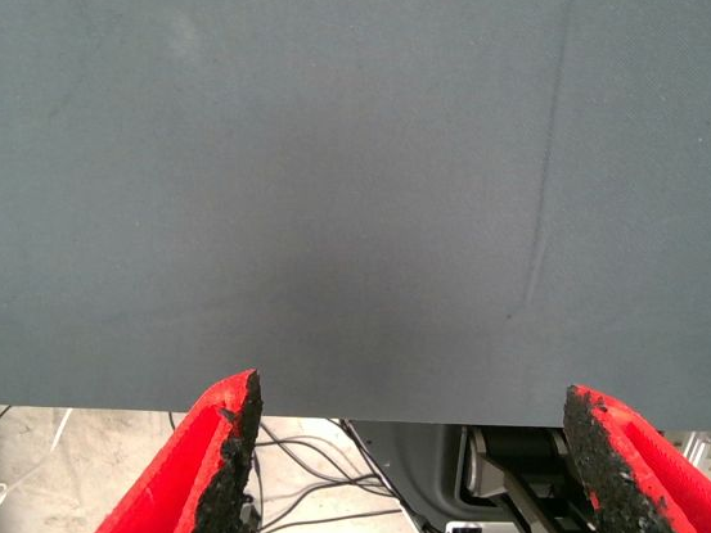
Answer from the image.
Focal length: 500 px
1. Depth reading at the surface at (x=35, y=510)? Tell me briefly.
About 53.2 inches.
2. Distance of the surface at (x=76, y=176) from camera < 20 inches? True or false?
true
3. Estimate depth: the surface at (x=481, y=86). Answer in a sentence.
It's 8.9 inches away.
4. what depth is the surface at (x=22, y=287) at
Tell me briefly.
9.8 inches.
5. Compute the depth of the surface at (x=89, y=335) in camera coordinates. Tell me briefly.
Approximately 10.1 inches.
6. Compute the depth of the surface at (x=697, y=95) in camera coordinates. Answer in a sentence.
I'd estimate 8.9 inches.
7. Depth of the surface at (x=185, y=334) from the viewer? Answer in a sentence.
That's 10.1 inches.
